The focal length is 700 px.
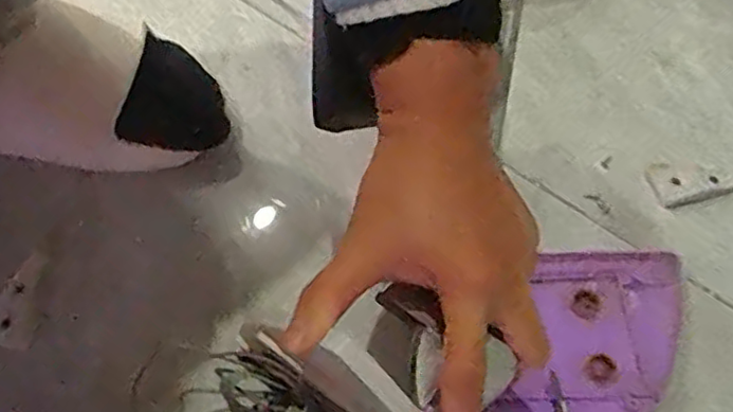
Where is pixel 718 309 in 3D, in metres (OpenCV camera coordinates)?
(0.207, 0.061, 0.422)

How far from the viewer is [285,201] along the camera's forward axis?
464mm

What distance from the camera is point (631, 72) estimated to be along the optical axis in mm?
521

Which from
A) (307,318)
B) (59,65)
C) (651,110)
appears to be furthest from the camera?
(651,110)

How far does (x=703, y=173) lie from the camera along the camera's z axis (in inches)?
18.37

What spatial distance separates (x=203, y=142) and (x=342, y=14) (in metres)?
0.209

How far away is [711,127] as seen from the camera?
19.44 inches

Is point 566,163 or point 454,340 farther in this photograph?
point 566,163

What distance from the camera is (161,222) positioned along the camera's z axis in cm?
46.1

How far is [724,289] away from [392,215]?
25.3cm

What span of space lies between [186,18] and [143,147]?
0.157 metres

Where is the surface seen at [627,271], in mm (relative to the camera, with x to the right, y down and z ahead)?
(153, 39, 419)

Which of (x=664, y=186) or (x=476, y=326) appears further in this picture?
(x=664, y=186)

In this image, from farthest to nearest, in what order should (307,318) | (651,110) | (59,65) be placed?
(651,110) → (59,65) → (307,318)

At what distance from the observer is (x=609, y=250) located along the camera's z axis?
1.422 ft

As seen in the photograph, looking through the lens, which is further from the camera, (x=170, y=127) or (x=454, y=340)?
(x=170, y=127)

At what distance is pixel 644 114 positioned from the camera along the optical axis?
0.501 metres

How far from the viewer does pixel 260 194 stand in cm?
46.6

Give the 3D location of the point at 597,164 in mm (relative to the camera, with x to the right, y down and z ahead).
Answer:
(154, -28, 478)

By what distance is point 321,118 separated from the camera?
0.343 m

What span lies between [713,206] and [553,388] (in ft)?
0.568

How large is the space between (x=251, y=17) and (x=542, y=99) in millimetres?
235

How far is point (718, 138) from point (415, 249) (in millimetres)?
308
